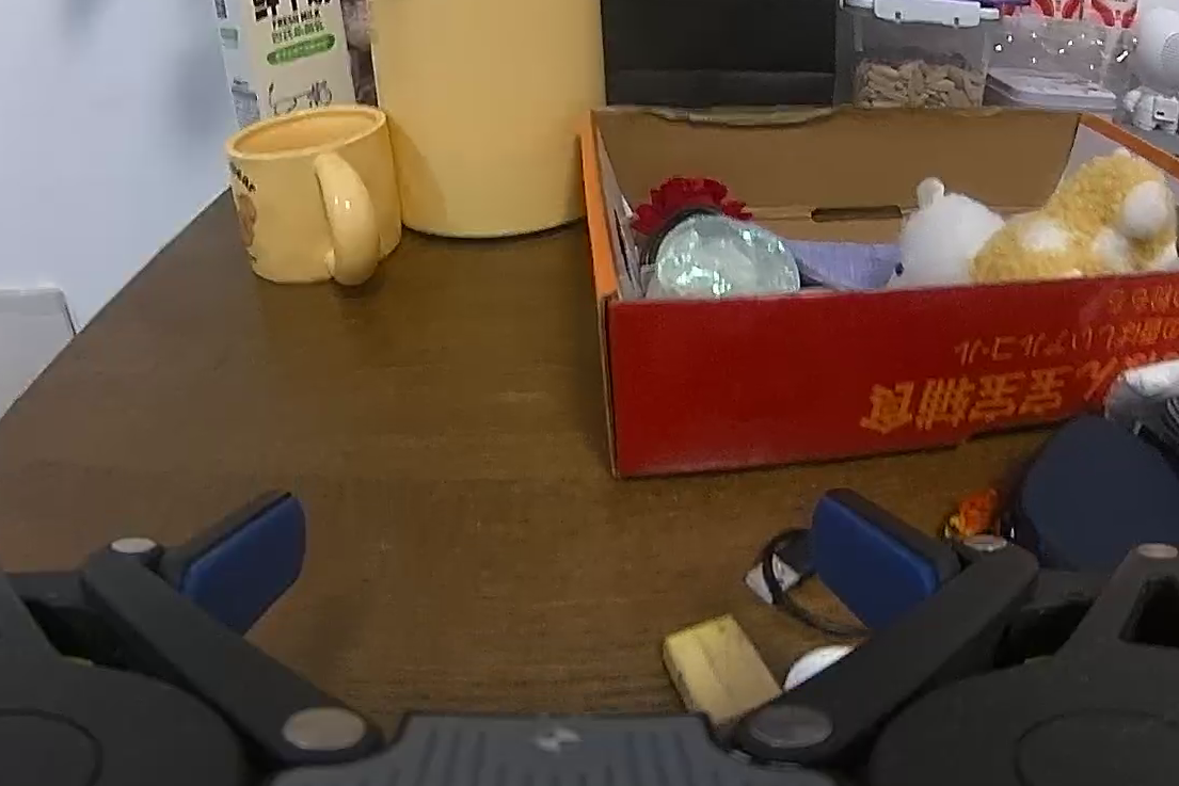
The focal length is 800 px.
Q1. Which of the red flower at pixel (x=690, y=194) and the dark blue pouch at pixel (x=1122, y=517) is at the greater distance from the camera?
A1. That's the red flower.

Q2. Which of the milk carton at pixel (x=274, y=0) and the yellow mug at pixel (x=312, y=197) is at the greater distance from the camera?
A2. That's the milk carton.

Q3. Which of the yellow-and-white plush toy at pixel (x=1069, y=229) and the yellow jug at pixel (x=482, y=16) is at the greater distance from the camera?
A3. That's the yellow jug.

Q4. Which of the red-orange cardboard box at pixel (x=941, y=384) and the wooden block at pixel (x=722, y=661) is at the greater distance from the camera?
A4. That's the red-orange cardboard box.

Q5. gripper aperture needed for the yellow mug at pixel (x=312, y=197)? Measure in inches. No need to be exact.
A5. I'd put it at 4 inches.

